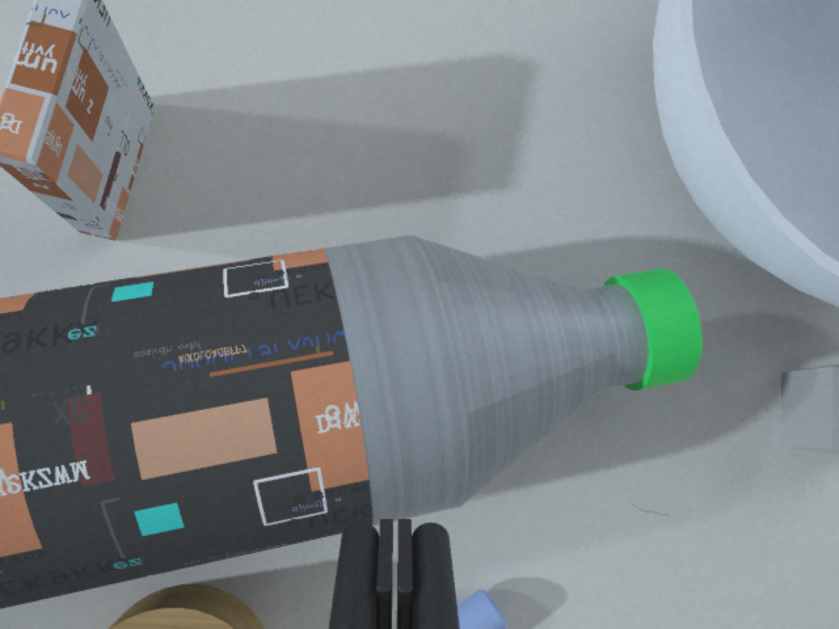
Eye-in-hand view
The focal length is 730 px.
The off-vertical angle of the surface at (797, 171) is 90 deg.
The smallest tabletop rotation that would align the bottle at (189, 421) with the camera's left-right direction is 11 deg.
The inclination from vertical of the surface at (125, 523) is 55 deg.
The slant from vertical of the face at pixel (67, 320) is 49 deg.
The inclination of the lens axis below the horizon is 78 deg.
